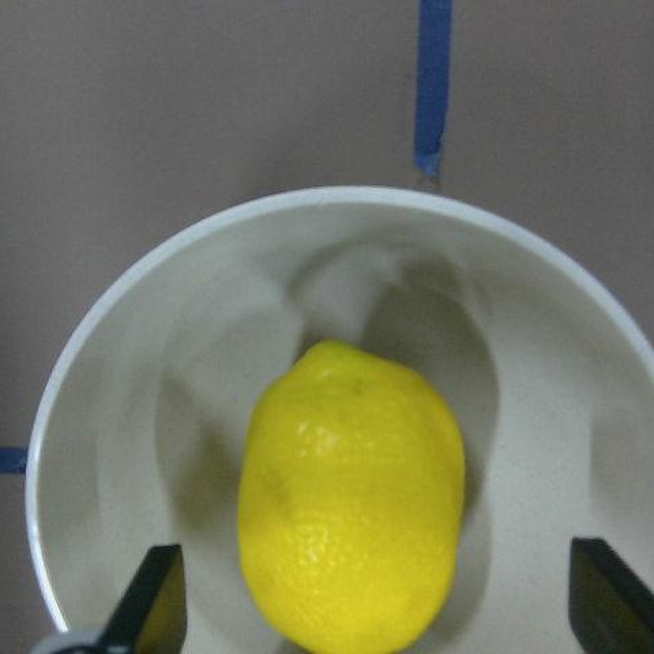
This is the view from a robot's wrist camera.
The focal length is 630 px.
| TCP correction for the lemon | left 0.2 inches and up 0.9 inches |
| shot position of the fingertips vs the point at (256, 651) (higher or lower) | higher |
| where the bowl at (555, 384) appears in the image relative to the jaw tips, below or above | above |
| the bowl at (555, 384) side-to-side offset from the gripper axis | right 2.2 inches |
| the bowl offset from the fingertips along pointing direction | 1.2 inches |
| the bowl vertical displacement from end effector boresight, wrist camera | up 1.5 inches |
